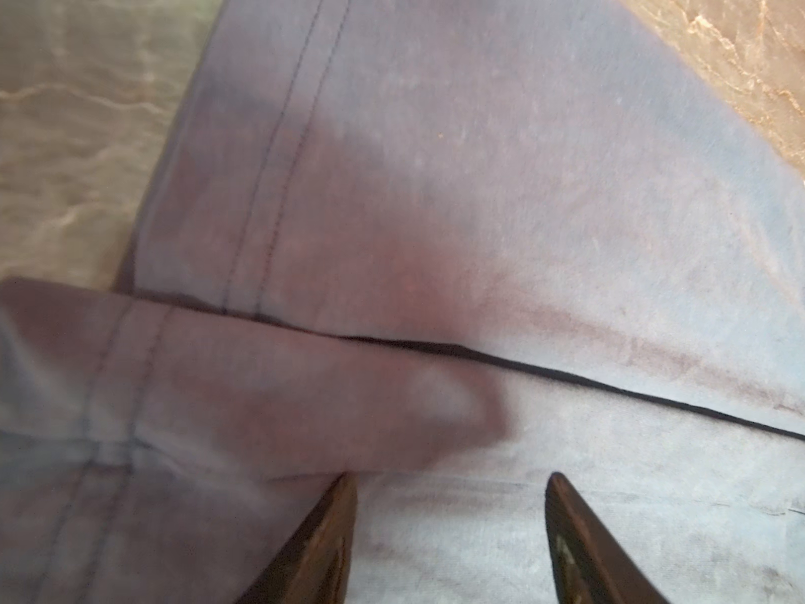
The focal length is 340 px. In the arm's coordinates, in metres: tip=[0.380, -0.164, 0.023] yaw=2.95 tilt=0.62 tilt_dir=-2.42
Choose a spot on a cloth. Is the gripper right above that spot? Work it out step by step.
Cloth: pixel (481, 267)
Going straight down, the gripper lands at: (429, 474)
Gap right in the image ≈ 0.018 m
Gap up in the image ≈ 0.060 m
Image right, in the arm's axes = (cos(yaw), sin(yaw)) = (cos(2.95), sin(2.95)) = (-0.982, 0.190)
Image up, in the arm's axes = (-sin(yaw), cos(yaw)) = (-0.190, -0.982)
Move = gap right * image right + gap up * image up = 0.018 * (-0.982, 0.190) + 0.060 * (-0.190, -0.982) = (-0.029, -0.056) m
New position = tip + move = (0.380, -0.164) + (-0.029, -0.056) = (0.351, -0.220) m
Length of the move = sqrt((-0.029)^2 + (-0.056)^2) = 0.063 m
Lined up (within 0.02 m)? 0.063 >= 0.02, so no
